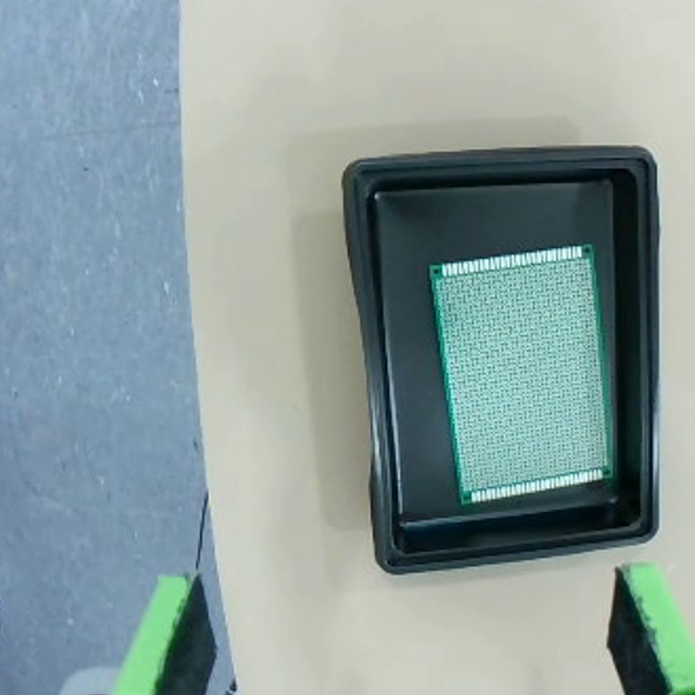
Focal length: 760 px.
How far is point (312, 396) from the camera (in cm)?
35.6
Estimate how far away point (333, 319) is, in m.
0.351
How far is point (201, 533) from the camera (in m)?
1.268
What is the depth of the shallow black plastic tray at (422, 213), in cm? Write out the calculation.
True size ≈ 18.9 cm
Edge pixels: (497, 150), (523, 557)
Apparent size = √((523 − 497)² + (557 − 150)²) = 408 px
Distance from the camera = focal length × true size ÷ apparent size = 760 × 18.9 ÷ 408 = 35.2 cm
